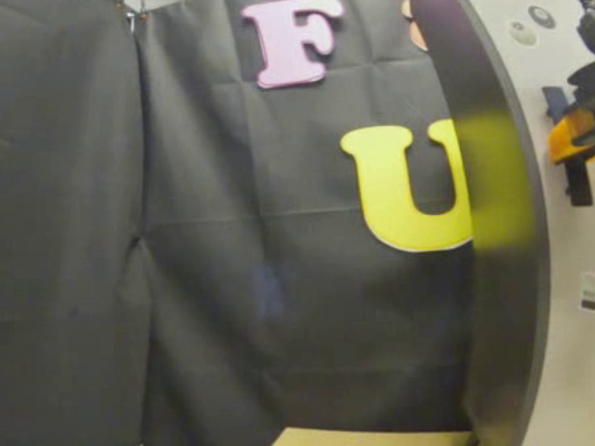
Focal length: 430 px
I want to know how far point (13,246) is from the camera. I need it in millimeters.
647
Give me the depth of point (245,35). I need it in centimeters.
115
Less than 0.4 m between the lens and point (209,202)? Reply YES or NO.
NO
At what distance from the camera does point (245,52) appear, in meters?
1.13
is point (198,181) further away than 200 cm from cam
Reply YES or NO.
NO
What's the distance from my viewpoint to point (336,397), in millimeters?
932
